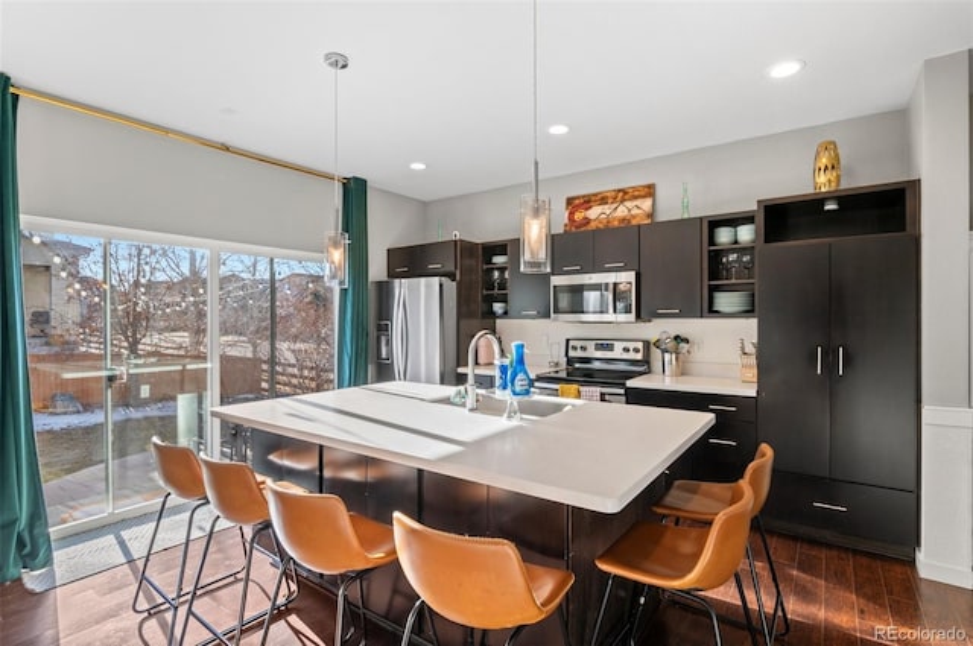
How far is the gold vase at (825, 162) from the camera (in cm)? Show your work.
Endpoints: (827, 139), (826, 191)
True span ≈ 33.9 cm
Span in the image = √((827 - 826)² + (191 - 139)²) = 52 px
Focal length ≈ 490 px
Distance from the camera = focal length × true span / span in the image = 490 × 33.9 / 52 = 319.4 cm
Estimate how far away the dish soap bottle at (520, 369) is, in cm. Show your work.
Endpoints: (520, 341), (520, 398)
True span ≈ 26.4 cm
Span in the image = 398 - 341 = 57 px
Distance from the camera = focal length × true span / span in the image = 490 × 26.4 / 57 = 226.9 cm
